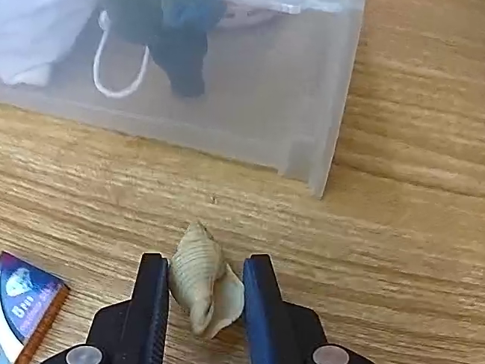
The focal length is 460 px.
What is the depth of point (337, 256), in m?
0.14
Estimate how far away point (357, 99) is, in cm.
18.3
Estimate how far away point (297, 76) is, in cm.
11.9
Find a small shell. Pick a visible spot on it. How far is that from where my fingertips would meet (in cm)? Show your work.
Where the fingertips would meet: pixel (205, 284), depth ≈ 12.9 cm
Small shell: pixel (205, 285), depth ≈ 11.7 cm
Forward = object depth - fingertip depth = 11.7 - 12.9 = -1.2 cm
Right of the fingertips ≈ 0.0 cm
Down from the fingertips ≈ -0.3 cm
Straight-line distance = sqrt(forward^2 + right^2 + down^2) = sqrt((-1.2)^2 + 0.0^2 + (-0.3)^2) = 1.2 cm
